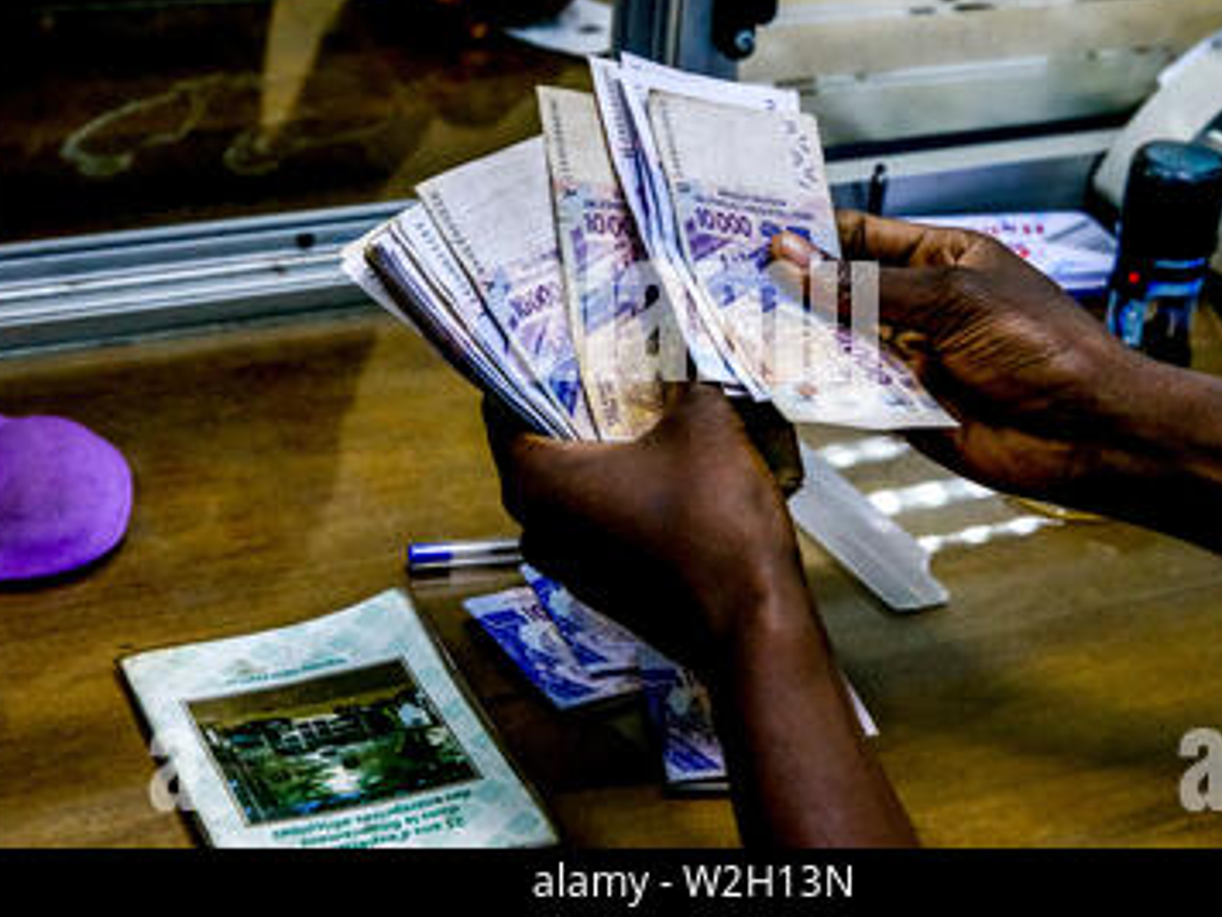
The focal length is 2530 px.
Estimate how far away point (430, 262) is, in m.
0.930
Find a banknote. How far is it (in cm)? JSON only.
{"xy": [605, 273], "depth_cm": 97.9}
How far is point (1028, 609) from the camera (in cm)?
105.3
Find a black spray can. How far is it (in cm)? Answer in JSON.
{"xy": [1165, 245], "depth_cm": 117.9}
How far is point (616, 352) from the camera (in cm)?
97.2
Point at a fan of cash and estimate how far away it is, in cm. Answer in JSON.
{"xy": [640, 262], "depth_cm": 98.7}
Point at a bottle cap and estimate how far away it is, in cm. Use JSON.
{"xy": [1175, 200], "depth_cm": 116.2}
